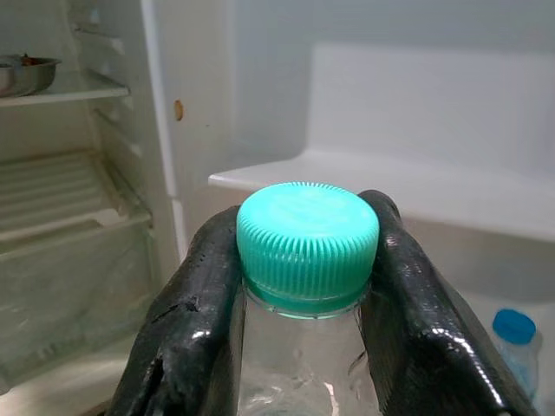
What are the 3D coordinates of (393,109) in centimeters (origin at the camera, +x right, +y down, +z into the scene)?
(8.9, -7.3, 26.3)

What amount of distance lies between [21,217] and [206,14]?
385 millimetres

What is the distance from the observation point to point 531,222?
0.676 ft

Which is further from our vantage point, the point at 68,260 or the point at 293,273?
the point at 68,260

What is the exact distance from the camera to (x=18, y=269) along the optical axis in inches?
17.47

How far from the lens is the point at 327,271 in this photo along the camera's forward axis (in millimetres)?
65

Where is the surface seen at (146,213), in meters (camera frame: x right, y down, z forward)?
(-0.196, 0.013, 0.513)

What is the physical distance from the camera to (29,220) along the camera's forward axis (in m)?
0.45

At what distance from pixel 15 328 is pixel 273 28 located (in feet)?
1.72

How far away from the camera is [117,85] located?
44.5cm

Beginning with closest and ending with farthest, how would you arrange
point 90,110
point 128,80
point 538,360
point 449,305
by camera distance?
point 449,305 → point 538,360 → point 128,80 → point 90,110

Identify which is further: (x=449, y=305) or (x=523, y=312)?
(x=523, y=312)

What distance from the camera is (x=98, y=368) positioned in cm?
54.0

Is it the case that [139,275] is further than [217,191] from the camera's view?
Yes

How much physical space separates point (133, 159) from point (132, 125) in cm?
6.3

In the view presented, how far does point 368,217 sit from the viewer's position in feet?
0.23

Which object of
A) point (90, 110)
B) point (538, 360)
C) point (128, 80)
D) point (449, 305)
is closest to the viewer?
point (449, 305)

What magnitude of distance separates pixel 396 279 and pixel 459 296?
0.037 feet

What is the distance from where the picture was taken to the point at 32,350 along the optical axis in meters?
0.51

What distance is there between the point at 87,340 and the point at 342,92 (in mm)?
547

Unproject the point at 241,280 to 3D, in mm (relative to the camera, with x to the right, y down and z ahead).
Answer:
(-7, 15, 69)

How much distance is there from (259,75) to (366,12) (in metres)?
0.09

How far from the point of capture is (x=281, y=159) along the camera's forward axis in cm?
28.6
